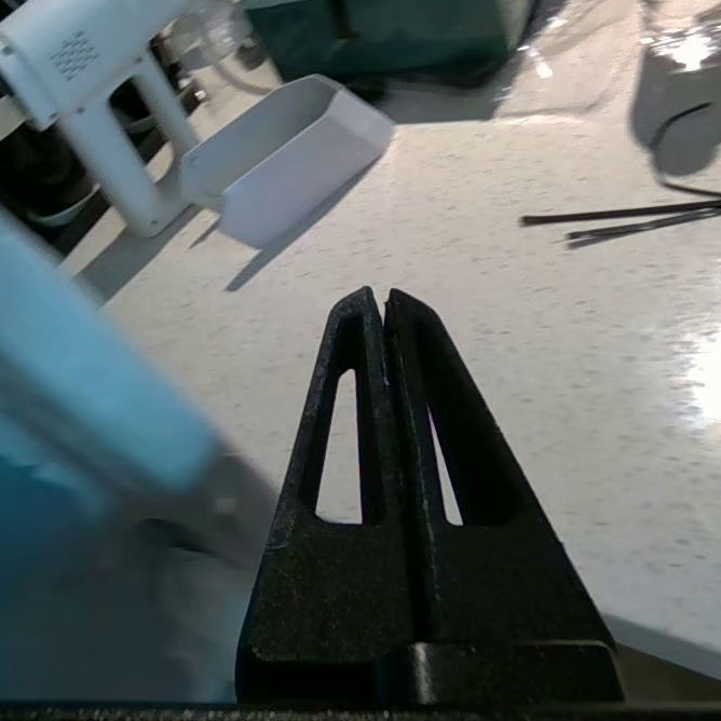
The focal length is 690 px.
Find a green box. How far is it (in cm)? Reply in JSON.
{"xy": [413, 7], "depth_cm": 50.9}
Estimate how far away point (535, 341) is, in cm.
37.1
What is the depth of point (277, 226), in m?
0.508
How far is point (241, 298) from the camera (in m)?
0.493
